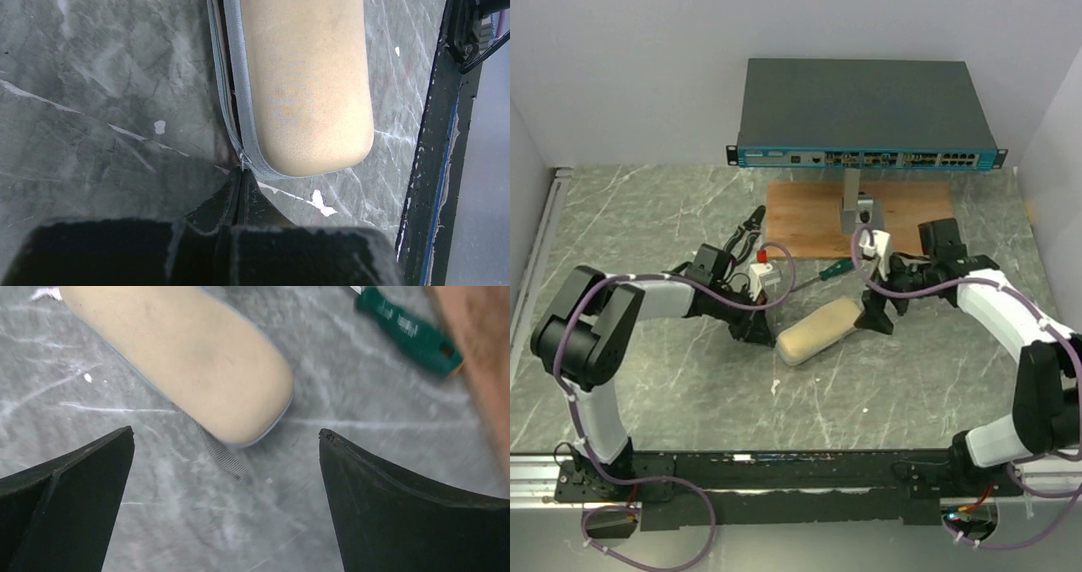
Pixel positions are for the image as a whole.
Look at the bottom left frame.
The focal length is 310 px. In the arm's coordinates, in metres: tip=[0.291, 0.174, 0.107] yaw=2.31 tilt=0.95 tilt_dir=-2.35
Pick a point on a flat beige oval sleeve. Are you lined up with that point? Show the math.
Flat beige oval sleeve: at (176, 341)
Going straight down, the gripper lands at: (232, 433)
Error right in the image ≈ -0.036 m
Error up in the image ≈ 0.059 m
Image right, in the arm's axes = (cos(yaw), sin(yaw)) = (cos(2.31), sin(2.31)) = (-0.674, 0.739)
Image up, in the arm's axes = (-sin(yaw), cos(yaw)) = (-0.739, -0.674)
Move = error right × image right + error up × image up = -0.036 × (-0.674, 0.739) + 0.059 × (-0.739, -0.674) = (-0.019, -0.066) m
New position = tip + move = (0.291, 0.174) + (-0.019, -0.066) = (0.272, 0.108) m
Distance to move = √((-0.019)² + (-0.066)²) = 0.069 m
Lined up (within 0.02 m)? 0.069 ≥ 0.02, so no
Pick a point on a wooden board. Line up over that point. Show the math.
Wooden board: at (493, 341)
Going straight down, the gripper lands at: (232, 433)
Error right in the image ≈ 0.187 m
Error up in the image ≈ 0.066 m
Image right, in the arm's axes = (cos(yaw), sin(yaw)) = (cos(2.31), sin(2.31)) = (-0.674, 0.739)
Image up, in the arm's axes = (-sin(yaw), cos(yaw)) = (-0.739, -0.674)
Move = error right × image right + error up × image up = 0.187 × (-0.674, 0.739) + 0.066 × (-0.739, -0.674) = (-0.175, 0.094) m
New position = tip + move = (0.291, 0.174) + (-0.175, 0.094) = (0.116, 0.268) m
Distance to move = √((-0.175)² + 0.094²) = 0.199 m
Lined up already (within 0.02 m)? 0.199 ≥ 0.02, so no
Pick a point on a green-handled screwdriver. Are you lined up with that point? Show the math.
Green-handled screwdriver: at (407, 334)
Going straight down, the gripper lands at: (232, 433)
Error right in the image ≈ 0.122 m
Error up in the image ≈ 0.070 m
Image right, in the arm's axes = (cos(yaw), sin(yaw)) = (cos(2.31), sin(2.31)) = (-0.674, 0.739)
Image up, in the arm's axes = (-sin(yaw), cos(yaw)) = (-0.739, -0.674)
Move = error right × image right + error up × image up = 0.122 × (-0.674, 0.739) + 0.070 × (-0.739, -0.674) = (-0.134, 0.043) m
New position = tip + move = (0.291, 0.174) + (-0.134, 0.043) = (0.157, 0.217) m
Distance to move = √((-0.134)² + 0.043²) = 0.141 m
Lined up (within 0.02 m)? 0.141 ≥ 0.02, so no
